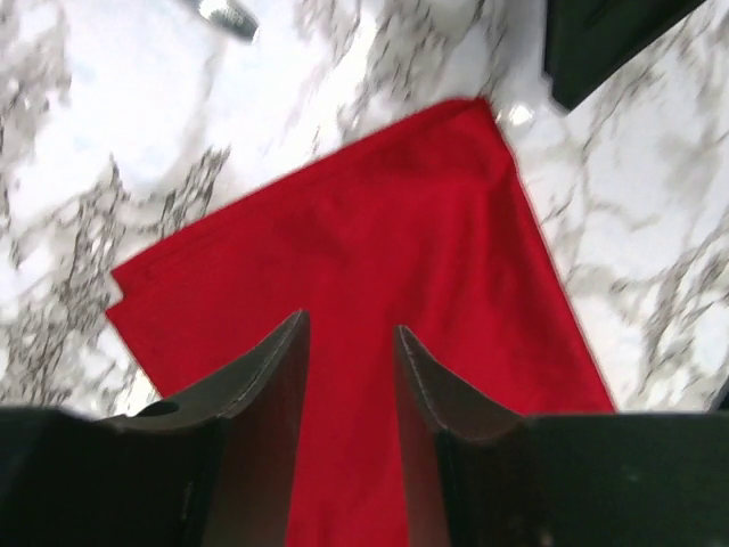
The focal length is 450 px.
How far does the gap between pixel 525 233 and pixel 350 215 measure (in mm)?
110

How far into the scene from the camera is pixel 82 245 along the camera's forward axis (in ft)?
0.747

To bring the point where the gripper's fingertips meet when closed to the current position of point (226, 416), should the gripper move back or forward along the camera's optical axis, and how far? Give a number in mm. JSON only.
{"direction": "back", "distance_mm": 77}

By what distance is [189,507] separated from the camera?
0.057 metres

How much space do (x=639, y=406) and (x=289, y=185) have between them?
28.4cm

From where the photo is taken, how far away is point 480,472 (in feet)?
0.141

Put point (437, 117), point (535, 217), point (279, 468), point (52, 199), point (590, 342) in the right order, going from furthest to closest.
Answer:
point (590, 342) → point (535, 217) → point (437, 117) → point (52, 199) → point (279, 468)

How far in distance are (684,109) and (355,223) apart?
0.238 meters

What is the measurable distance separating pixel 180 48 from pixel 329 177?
100 millimetres

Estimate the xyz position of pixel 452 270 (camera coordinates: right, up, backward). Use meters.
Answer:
(0.051, 0.005, -0.267)

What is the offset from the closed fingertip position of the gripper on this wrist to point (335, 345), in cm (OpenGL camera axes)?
(-1.2, -2.0, -11.0)

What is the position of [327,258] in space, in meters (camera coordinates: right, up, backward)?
(-0.022, 0.012, -0.251)

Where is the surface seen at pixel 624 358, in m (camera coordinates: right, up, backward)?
(0.178, -0.055, -0.307)

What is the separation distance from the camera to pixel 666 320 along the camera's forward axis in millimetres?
311

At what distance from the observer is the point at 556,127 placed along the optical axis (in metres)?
0.277

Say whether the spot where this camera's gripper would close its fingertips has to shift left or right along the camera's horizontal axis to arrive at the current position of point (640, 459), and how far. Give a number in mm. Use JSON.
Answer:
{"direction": "right", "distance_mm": 26}

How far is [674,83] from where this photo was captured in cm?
29.2

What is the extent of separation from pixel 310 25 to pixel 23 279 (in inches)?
7.86

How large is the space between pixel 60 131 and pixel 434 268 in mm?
209

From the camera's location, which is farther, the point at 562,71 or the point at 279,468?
the point at 562,71

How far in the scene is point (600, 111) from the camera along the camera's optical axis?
283mm

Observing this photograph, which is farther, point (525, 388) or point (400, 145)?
point (525, 388)

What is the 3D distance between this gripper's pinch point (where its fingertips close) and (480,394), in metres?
0.069

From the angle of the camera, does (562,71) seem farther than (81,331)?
No

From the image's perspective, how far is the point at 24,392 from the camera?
229 millimetres

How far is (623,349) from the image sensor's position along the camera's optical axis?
306 millimetres

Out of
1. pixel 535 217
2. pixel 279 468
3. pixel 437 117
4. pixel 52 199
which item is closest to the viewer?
pixel 279 468
